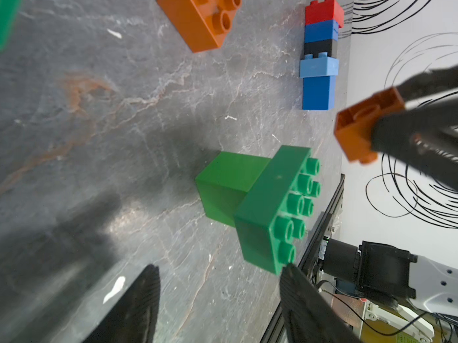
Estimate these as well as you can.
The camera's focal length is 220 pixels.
How far must I translate sideways so my jaws align with the top orange-brown brick at (x=198, y=0)?
Answer:
9 millimeters left or so.
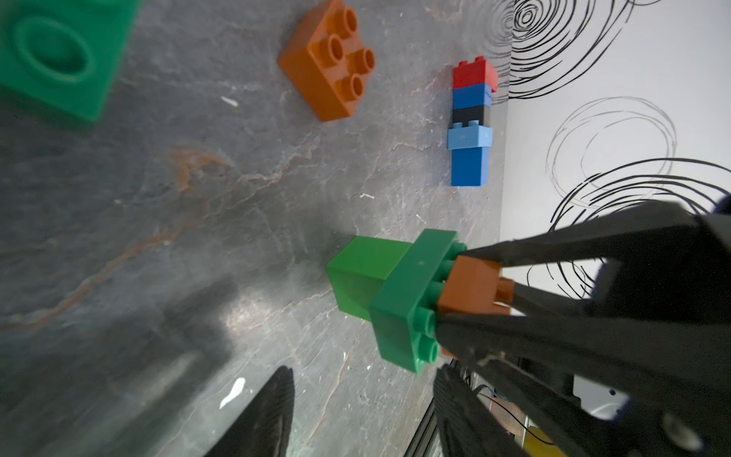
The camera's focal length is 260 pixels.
How far must I translate sideways so my jaws align with the top orange-brown brick at (x=326, y=61)?
Answer:
15 millimeters left or so.
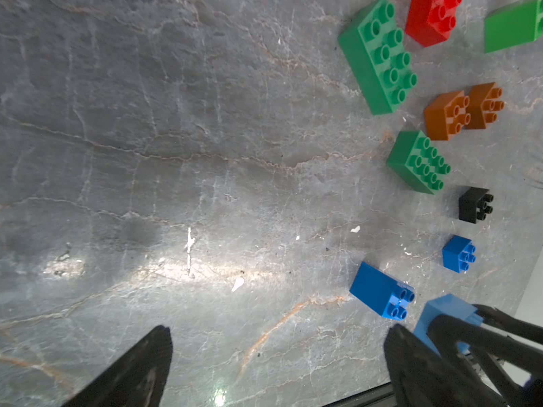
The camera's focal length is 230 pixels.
How far must I translate sideways so my jaws align with the orange-brown brick at (x=447, y=116)?
Answer:
156 millimeters right or so.
